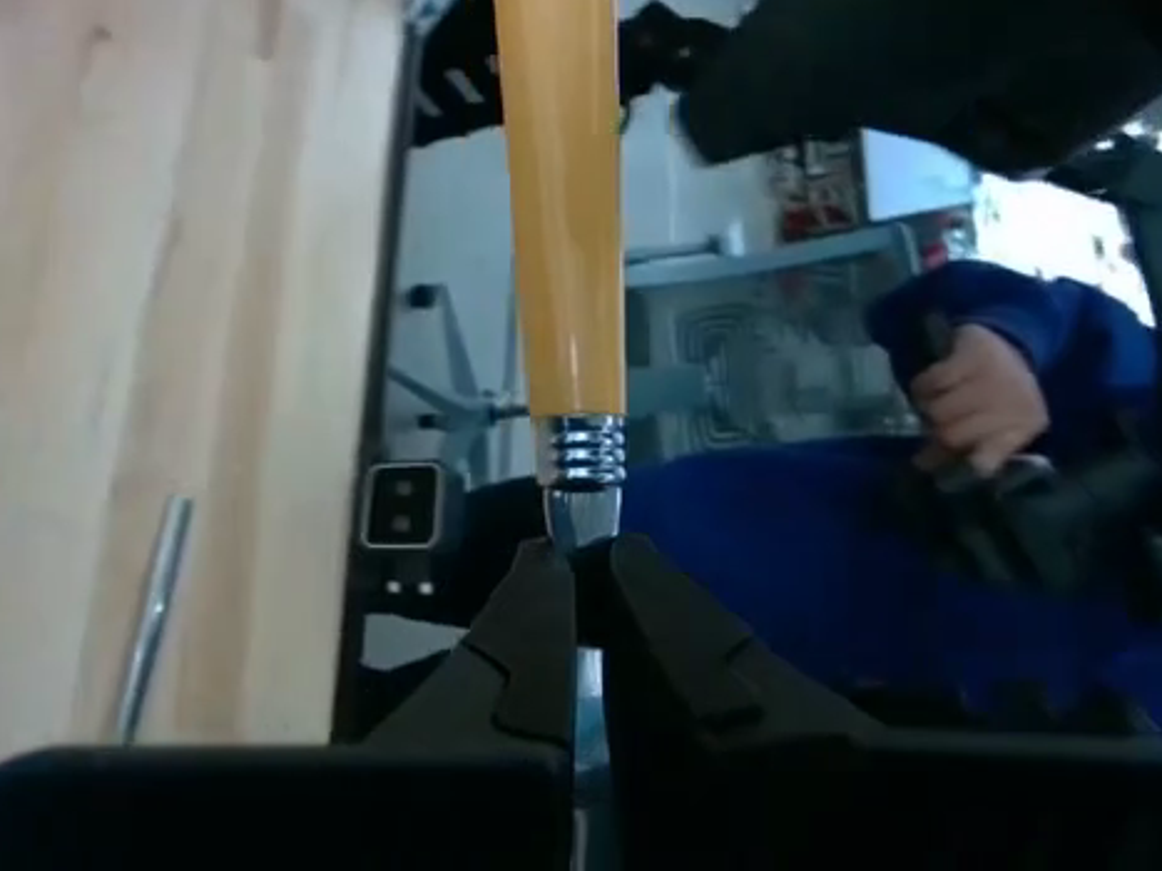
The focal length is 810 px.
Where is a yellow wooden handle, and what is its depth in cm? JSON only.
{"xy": [561, 200], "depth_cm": 10.5}
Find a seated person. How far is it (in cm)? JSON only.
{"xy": [989, 384], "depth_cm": 49.5}
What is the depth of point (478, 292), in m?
2.296
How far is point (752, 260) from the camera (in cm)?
149.5
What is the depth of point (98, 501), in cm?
29.1
